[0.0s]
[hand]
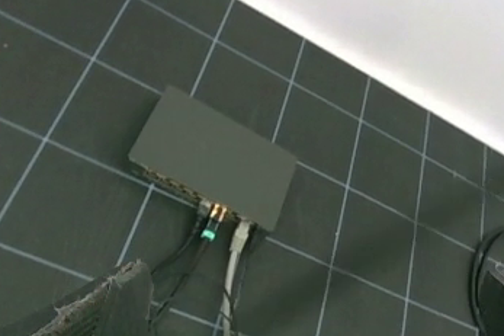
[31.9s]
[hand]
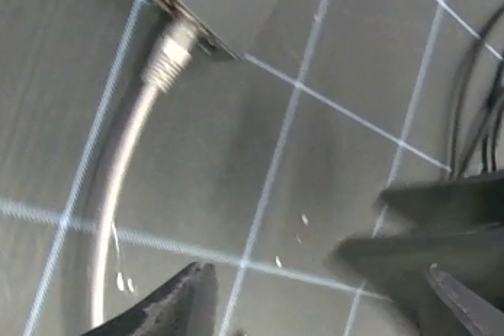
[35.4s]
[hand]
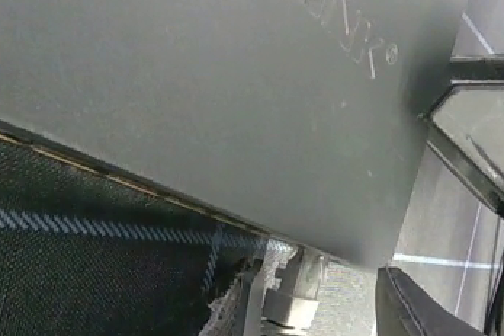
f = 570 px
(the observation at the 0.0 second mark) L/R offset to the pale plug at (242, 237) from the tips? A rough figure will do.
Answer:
Left by 80 mm
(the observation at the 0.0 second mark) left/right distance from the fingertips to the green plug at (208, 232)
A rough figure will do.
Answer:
Left by 110 mm
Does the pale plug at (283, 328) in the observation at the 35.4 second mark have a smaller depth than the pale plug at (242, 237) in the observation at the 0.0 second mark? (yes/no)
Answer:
Yes
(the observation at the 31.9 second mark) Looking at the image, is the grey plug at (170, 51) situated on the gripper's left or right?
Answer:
Left
